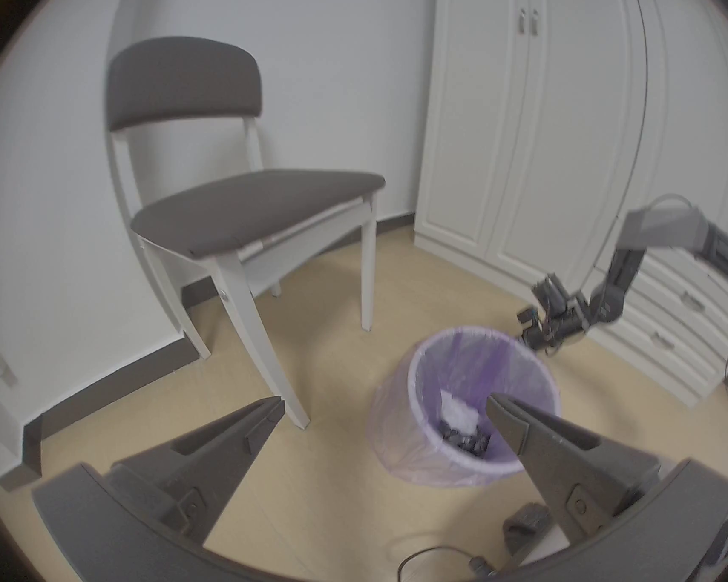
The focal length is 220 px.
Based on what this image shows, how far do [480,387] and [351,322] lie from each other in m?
0.421

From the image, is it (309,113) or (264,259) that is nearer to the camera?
(264,259)

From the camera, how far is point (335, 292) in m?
0.814

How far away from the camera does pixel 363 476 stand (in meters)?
0.344

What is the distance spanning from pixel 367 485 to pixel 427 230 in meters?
1.014

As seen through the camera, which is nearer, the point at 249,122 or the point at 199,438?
the point at 199,438

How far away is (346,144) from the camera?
836 mm

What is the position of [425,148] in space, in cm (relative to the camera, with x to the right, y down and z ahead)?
(26.6, -63.6, 84.9)

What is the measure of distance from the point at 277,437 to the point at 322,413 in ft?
0.367

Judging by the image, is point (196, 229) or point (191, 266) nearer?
point (196, 229)

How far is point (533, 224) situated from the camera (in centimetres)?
63.8

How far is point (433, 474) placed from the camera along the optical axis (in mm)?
221

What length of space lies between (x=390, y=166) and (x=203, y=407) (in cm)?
123.4

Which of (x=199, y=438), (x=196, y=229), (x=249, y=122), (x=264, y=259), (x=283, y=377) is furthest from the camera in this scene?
(x=249, y=122)

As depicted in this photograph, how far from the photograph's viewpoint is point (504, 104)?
52.1cm

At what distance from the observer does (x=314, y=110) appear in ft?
2.220

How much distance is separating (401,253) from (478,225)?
15.38 inches

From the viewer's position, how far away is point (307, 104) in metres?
0.651

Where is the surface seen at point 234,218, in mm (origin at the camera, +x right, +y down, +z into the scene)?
(-119, -65, 180)

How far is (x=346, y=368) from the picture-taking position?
1.816 ft

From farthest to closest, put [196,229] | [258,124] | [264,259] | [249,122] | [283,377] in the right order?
[258,124]
[249,122]
[283,377]
[264,259]
[196,229]

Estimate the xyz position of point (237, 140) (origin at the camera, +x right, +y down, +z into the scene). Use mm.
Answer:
(-425, -492, 584)

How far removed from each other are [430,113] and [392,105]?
0.731ft
